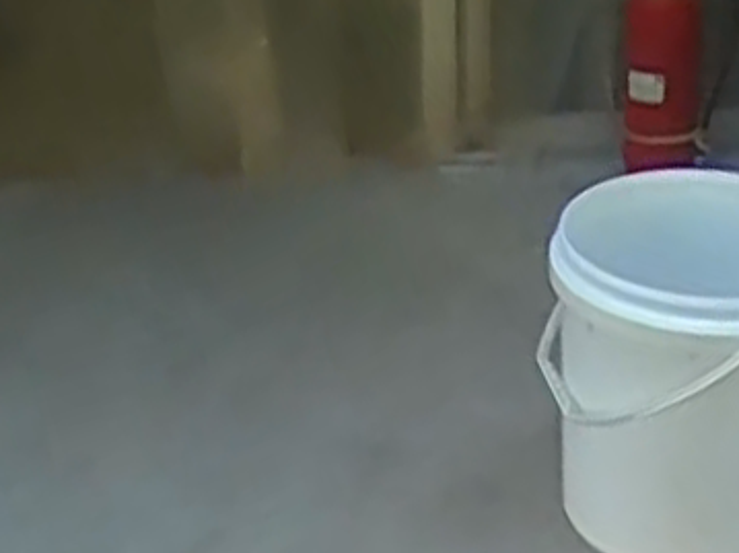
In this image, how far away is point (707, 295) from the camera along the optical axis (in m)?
1.35

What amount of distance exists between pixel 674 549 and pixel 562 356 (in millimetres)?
256

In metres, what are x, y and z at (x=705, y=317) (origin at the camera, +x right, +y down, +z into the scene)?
(0.342, 0.042, 1.340)

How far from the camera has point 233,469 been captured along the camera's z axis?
5.638 feet

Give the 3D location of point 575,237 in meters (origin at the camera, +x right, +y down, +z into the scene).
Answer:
(0.224, -0.043, 1.424)

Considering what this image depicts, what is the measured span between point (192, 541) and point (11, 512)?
0.748 feet

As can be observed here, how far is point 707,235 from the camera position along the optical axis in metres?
1.40

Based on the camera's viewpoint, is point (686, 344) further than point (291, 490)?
No

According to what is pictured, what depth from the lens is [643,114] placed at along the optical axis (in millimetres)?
2595

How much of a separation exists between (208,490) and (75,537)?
0.647 feet

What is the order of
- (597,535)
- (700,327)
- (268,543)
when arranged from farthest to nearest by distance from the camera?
(268,543) > (597,535) > (700,327)

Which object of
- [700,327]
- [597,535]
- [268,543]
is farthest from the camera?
[268,543]

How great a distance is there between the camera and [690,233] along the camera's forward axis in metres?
1.40

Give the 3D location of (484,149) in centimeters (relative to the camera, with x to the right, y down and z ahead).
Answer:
(24.5, -27.2, 276.1)

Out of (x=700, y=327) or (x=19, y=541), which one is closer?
(x=700, y=327)

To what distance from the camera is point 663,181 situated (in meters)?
1.50

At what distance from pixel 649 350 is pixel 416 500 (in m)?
0.61

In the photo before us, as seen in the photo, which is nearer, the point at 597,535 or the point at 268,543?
the point at 597,535

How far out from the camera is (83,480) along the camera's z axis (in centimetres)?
154.2

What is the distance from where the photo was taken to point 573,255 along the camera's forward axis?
140.4cm

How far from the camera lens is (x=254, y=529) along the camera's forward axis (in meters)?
1.67

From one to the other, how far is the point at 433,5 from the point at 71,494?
166.1 cm

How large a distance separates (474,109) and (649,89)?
1.147 ft
